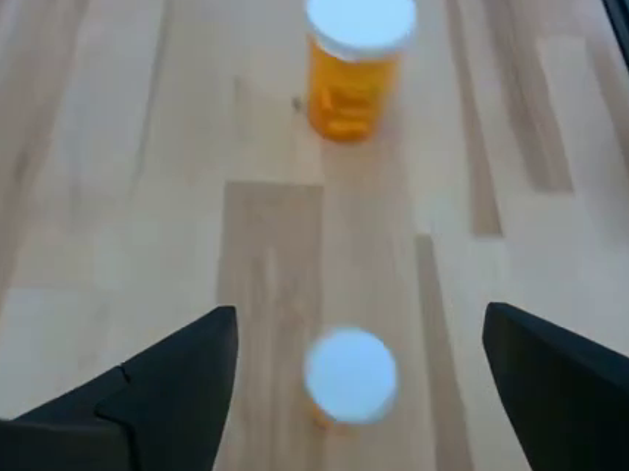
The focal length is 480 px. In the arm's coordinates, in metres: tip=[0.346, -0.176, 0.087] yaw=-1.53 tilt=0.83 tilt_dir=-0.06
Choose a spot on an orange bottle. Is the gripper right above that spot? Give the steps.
Orange bottle: at (360, 5)
Going straight down, the gripper lands at: (339, 361)
Offset right in the image ~ 0.010 m
Offset up in the image ~ 0.142 m
Image right, in the arm's axes = (cos(yaw), sin(yaw)) = (cos(-1.53), sin(-1.53)) = (0.041, -0.999)
Image up, in the arm's axes = (-sin(yaw), cos(yaw)) = (0.999, 0.041)
Move = offset right * image right + offset up * image up = 0.010 * (0.041, -0.999) + 0.142 * (0.999, 0.041) = (0.142, -0.004) m
New position = tip + move = (0.346, -0.176) + (0.142, -0.004) = (0.488, -0.180) m
Distance to move = sqrt(0.142**2 + (-0.004)**2) = 0.142 m
Lined up (within 0.02 m)? 0.142 >= 0.02, so no
